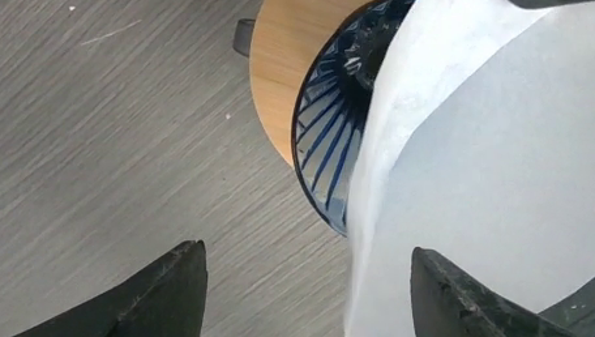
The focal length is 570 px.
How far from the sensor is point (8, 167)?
34.7 cm

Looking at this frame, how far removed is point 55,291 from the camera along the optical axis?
0.380 metres

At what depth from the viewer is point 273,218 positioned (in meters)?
0.359

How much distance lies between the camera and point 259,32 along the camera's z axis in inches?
8.81

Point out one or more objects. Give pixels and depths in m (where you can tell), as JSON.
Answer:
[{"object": "dripper", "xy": [335, 128], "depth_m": 0.188}, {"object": "filter", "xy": [531, 154]}]

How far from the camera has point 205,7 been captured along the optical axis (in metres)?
0.312

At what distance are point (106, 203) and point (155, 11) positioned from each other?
0.123 meters

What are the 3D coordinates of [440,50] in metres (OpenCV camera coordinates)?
(0.035, -0.029, 0.138)

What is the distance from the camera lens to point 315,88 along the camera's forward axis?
0.178 metres

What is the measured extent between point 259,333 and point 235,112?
159 mm

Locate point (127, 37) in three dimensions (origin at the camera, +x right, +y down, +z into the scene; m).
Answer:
(-0.094, -0.073, 0.318)

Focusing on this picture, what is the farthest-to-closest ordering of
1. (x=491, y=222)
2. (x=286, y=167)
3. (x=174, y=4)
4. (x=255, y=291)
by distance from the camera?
(x=255, y=291) > (x=286, y=167) > (x=174, y=4) > (x=491, y=222)

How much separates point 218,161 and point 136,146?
0.050 metres

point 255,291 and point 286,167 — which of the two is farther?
point 255,291

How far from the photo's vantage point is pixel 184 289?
0.407 ft

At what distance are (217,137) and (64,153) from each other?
0.093 meters

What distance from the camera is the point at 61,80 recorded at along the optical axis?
0.327 metres

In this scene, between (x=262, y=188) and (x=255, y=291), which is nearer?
(x=262, y=188)
